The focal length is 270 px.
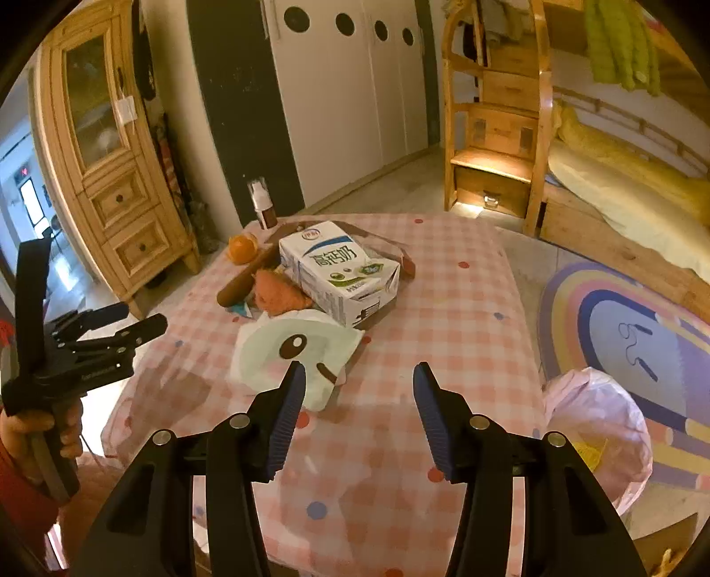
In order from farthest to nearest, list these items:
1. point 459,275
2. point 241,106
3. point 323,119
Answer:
point 323,119 → point 241,106 → point 459,275

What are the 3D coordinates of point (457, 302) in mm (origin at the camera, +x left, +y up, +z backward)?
(-106, 0, -282)

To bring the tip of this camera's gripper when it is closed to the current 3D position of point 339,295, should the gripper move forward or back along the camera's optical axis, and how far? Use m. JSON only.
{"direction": "forward", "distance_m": 0.078}

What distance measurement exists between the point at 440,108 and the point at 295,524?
2907 mm

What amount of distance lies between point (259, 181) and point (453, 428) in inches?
18.07

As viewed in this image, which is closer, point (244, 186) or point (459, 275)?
point (459, 275)

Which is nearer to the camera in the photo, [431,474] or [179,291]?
[431,474]

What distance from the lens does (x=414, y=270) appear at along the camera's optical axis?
0.324 m

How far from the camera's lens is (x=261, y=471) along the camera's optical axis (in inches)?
2.41

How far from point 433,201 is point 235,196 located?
40.30 inches

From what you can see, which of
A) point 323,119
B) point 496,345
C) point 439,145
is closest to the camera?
point 496,345

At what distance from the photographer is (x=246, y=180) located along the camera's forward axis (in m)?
1.031

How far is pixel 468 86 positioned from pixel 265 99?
6.360 ft

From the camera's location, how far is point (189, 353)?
0.890ft

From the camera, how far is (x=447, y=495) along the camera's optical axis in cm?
14.9

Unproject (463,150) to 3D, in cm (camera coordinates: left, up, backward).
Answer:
(-56.9, 82.4, -124.3)

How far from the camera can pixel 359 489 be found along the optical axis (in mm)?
161

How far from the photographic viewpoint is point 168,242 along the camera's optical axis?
3.211 feet

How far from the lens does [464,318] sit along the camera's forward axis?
26.4cm

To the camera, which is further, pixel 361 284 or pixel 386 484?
pixel 361 284

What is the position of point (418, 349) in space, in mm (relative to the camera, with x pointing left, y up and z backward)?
(-54, -44, -244)

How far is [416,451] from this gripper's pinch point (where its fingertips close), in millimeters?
97

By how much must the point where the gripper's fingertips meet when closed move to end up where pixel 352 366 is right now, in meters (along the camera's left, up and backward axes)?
(0.007, -0.021, -0.110)

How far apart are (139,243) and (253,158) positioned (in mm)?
618

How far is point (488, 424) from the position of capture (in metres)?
0.072

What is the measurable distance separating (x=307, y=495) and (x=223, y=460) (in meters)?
0.141

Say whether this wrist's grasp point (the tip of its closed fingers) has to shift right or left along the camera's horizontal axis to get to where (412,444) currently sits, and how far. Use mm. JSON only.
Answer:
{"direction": "right", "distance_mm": 38}
